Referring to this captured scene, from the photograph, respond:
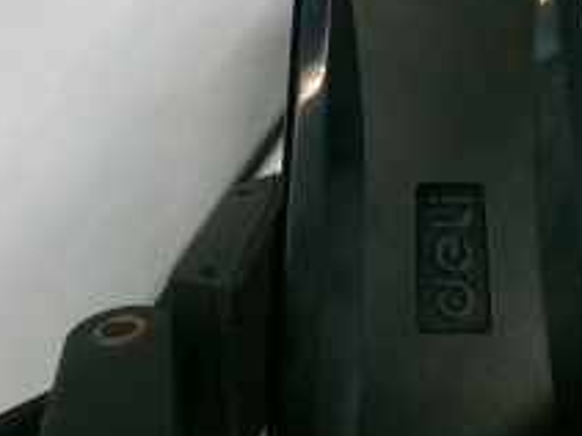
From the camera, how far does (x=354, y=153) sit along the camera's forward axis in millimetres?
80

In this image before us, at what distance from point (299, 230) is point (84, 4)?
9.9 centimetres

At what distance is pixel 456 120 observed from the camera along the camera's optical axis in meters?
0.079

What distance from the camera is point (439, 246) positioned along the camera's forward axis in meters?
0.074

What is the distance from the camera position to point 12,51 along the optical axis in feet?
0.482

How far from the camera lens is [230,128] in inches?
5.16

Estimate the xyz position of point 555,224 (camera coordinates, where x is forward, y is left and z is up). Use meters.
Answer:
(0.073, -0.034, -0.001)

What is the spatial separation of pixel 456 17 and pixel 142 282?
79 millimetres

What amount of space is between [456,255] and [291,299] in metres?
0.021

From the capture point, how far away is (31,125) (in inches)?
5.53

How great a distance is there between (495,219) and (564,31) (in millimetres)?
31

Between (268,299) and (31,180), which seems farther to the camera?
(31,180)

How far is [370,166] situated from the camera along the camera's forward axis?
0.079m

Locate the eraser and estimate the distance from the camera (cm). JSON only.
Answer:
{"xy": [442, 128], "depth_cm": 7.8}

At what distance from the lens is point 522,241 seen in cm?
7.3

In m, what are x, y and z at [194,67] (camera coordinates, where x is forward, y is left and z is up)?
(0.137, 0.021, 0.034)
